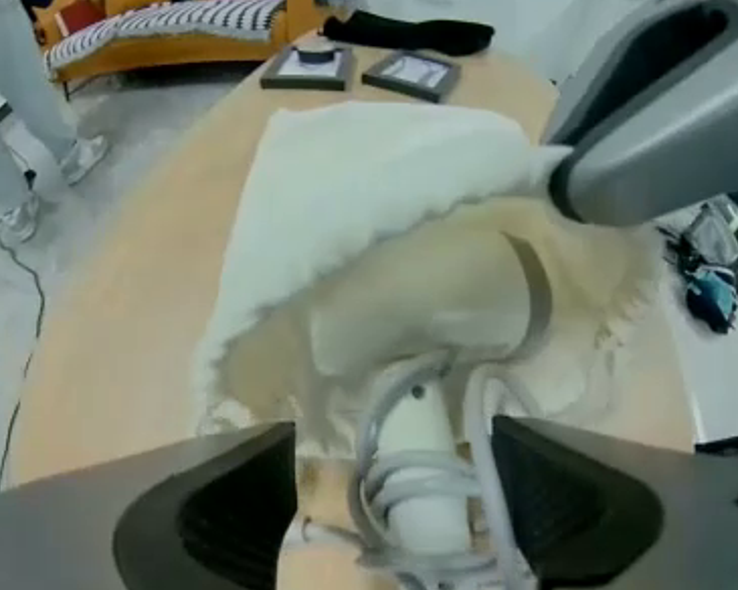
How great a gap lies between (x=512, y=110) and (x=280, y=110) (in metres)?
0.313

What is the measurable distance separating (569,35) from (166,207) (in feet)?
6.640

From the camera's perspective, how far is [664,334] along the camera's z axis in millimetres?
200

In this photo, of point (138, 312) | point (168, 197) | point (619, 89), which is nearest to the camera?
point (619, 89)

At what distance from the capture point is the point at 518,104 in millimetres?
373

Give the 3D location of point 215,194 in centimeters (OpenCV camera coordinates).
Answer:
(-13.1, -8.3, 23.9)

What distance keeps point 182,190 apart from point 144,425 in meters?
0.191

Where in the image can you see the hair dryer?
[419, 479]

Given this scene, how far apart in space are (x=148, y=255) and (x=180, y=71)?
6.078 ft

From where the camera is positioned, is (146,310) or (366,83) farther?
(366,83)

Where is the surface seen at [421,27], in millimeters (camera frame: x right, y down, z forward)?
(93, -525, 467)

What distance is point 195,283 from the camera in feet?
0.642

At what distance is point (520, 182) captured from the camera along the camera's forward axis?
0.269ft

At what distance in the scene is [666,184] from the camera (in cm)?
5.4

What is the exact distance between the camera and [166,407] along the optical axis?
0.155 m

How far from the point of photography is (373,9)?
1.247 m

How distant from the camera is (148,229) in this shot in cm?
21.6
